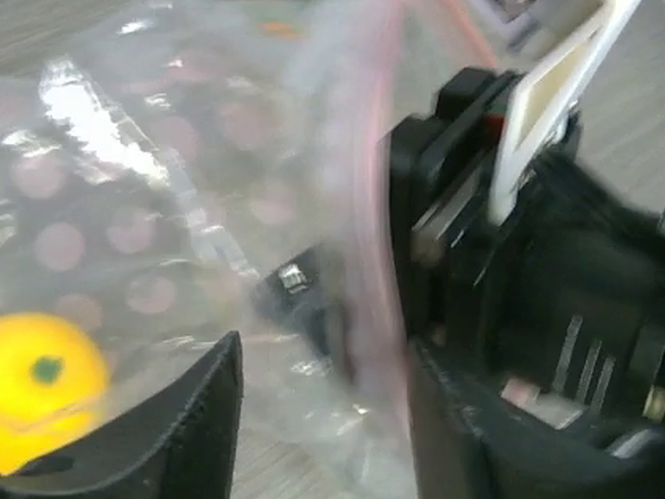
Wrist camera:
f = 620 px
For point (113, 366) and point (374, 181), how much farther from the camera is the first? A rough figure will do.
Estimated 21 cm.
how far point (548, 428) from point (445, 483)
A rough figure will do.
approx 2 cm
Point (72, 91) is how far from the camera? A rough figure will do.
It's roughly 39 cm from the lens.
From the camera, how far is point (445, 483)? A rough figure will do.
Approximately 10 cm.
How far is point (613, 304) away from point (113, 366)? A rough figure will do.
Roughly 29 cm in a straight line.
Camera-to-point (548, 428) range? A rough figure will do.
9 cm, roughly.
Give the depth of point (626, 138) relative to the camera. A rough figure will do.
Maybe 53 cm.
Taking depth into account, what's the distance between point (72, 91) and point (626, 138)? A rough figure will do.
About 43 cm.
